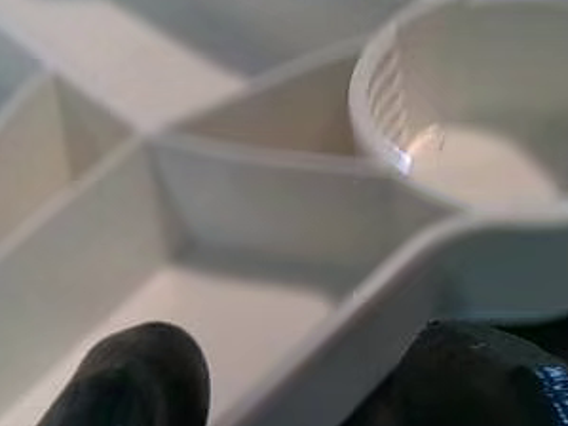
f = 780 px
What's the distance from my viewpoint to the spot at <557, 151>? Measure in millimetres. Roughly is fine.
Answer:
roughly 139mm
What's the distance from my viewpoint to the spot at <472, 326>? Measure in millimetres. Roughly is fine.
Answer:
roughly 93mm
What's the distance from my viewpoint to the spot at <325, 67>? Measure in millimetres. Roughly is fine.
Answer:
roughly 145mm
What's the distance from my viewpoint to the spot at <354, 14>? Measure in millimetres. Roughly is fine.
Answer:
roughly 155mm
What's the distance from my viewpoint to the spot at <189, 276>? Measure in millimetres. Roughly is fine.
Answer:
roughly 136mm
What's the distance from my viewpoint to the spot at <285, 409>? Measure in millimetres. Roughly is fine.
Answer:
roughly 107mm
How far does the spot at <377, 191> lie from the point of view of this shot? Measure in millimetres. Roughly is fine.
Answer:
roughly 122mm
